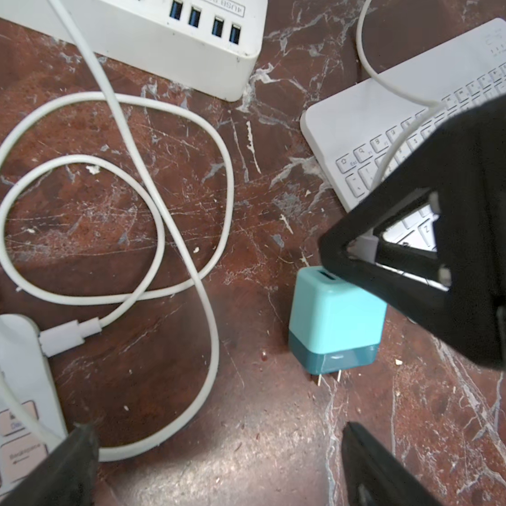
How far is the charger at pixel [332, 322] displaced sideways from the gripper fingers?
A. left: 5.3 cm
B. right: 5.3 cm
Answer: B.
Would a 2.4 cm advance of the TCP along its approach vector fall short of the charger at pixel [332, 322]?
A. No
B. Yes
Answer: B.
